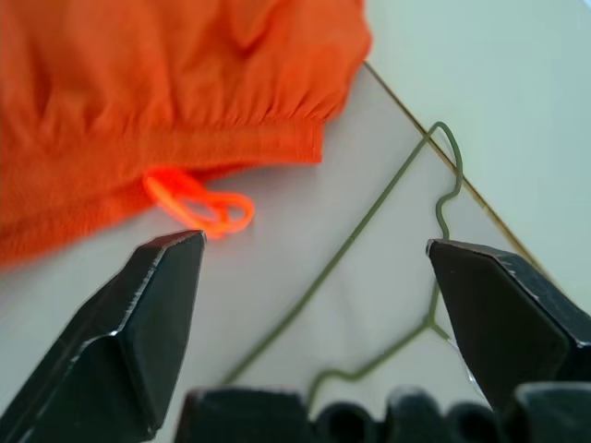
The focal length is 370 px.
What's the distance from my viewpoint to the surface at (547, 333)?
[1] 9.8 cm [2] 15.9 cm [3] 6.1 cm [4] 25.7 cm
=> [3] 6.1 cm
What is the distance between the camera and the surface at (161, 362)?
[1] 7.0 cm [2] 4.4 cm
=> [1] 7.0 cm
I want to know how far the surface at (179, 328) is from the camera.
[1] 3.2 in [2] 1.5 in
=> [1] 3.2 in
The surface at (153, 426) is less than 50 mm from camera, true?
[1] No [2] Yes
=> [1] No
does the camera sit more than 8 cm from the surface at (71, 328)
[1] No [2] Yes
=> [1] No
